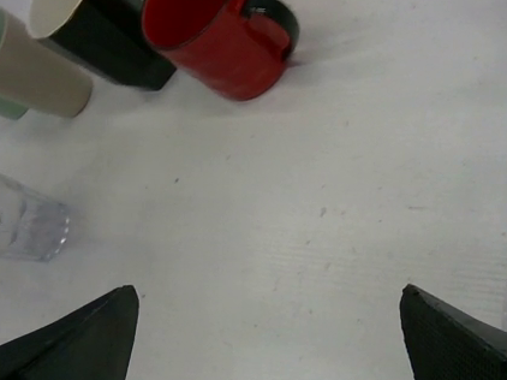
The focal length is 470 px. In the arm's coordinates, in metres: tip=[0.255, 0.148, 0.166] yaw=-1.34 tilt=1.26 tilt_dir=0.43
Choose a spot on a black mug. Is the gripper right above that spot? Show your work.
Black mug: at (85, 11)
Spot straight below the gripper: (406, 333)
Error right in the image ≈ -0.187 m
Error up in the image ≈ 0.237 m
Image right, in the arm's axes = (cos(yaw), sin(yaw)) = (cos(-1.34), sin(-1.34)) = (0.229, -0.973)
Image up, in the arm's axes = (-sin(yaw), cos(yaw)) = (0.973, 0.229)
Move = error right × image right + error up × image up = -0.187 × (0.229, -0.973) + 0.237 × (0.973, 0.229) = (0.188, 0.236) m
New position = tip + move = (0.255, 0.148) + (0.188, 0.236) = (0.443, 0.384) m
Length of the move = √(0.188² + 0.236²) = 0.302 m
Lined up (within 0.02 m)? 0.302 ≥ 0.02, so no
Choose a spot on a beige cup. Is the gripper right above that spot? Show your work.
Beige cup: at (27, 72)
Spot straight below the gripper: (406, 333)
Error right in the image ≈ -0.313 m
Error up in the image ≈ 0.252 m
Image right, in the arm's axes = (cos(yaw), sin(yaw)) = (cos(-1.34), sin(-1.34)) = (0.229, -0.973)
Image up, in the arm's axes = (-sin(yaw), cos(yaw)) = (0.973, 0.229)
Move = error right × image right + error up × image up = -0.313 × (0.229, -0.973) + 0.252 × (0.973, 0.229) = (0.174, 0.362) m
New position = tip + move = (0.255, 0.148) + (0.174, 0.362) = (0.429, 0.510) m
Length of the move = √(0.174² + 0.362²) = 0.402 m
Lined up (within 0.02 m)? 0.402 ≥ 0.02, so no
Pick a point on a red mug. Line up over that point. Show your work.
Red mug: at (208, 36)
Spot straight below the gripper: (406, 333)
Error right in the image ≈ -0.089 m
Error up in the image ≈ 0.188 m
Image right, in the arm's axes = (cos(yaw), sin(yaw)) = (cos(-1.34), sin(-1.34)) = (0.229, -0.973)
Image up, in the arm's axes = (-sin(yaw), cos(yaw)) = (0.973, 0.229)
Move = error right × image right + error up × image up = -0.089 × (0.229, -0.973) + 0.188 × (0.973, 0.229) = (0.163, 0.130) m
New position = tip + move = (0.255, 0.148) + (0.163, 0.130) = (0.418, 0.278) m
Length of the move = √(0.163² + 0.130²) = 0.208 m
Lined up to begin with (within 0.02 m)? 0.208 ≥ 0.02, so no
